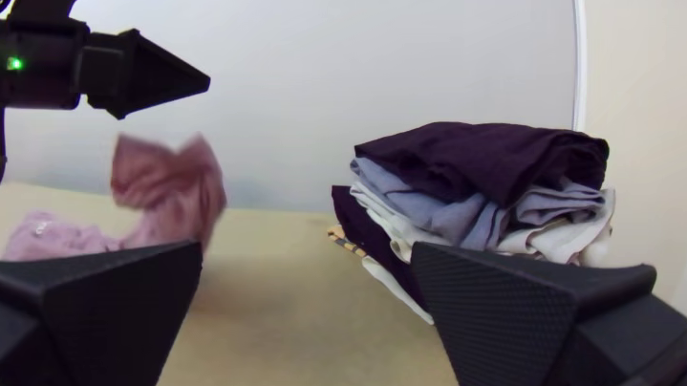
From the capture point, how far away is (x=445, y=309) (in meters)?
0.090

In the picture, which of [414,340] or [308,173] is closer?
[414,340]

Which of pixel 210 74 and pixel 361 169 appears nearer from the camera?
pixel 361 169

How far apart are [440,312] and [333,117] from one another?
0.554m

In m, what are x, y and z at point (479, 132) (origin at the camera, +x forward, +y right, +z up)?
(0.299, 0.134, 0.057)

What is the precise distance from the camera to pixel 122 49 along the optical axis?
129 millimetres

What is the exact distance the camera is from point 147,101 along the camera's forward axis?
0.161 metres

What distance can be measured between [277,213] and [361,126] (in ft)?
0.749

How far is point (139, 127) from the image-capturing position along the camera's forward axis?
613 mm

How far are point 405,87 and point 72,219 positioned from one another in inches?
26.44

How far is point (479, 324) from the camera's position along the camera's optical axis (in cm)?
7.2

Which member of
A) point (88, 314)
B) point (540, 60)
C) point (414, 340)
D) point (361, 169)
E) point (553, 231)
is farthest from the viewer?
point (540, 60)

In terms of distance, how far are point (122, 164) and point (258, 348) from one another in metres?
0.191

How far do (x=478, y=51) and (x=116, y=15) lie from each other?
2.606 ft

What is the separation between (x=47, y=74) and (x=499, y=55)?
0.701 meters

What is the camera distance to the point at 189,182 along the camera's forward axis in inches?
9.65

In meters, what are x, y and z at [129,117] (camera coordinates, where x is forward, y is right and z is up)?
(0.607, -0.476, 0.161)

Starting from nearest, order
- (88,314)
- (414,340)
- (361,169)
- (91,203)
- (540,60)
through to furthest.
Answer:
(88,314) < (414,340) < (361,169) < (91,203) < (540,60)

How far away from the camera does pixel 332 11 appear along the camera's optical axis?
0.551m

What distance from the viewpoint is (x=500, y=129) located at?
28.1 cm

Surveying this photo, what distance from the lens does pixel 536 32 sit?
0.555 meters

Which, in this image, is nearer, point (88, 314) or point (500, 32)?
point (88, 314)

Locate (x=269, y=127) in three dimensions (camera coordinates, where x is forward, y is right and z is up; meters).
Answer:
(0.618, -0.142, 0.127)
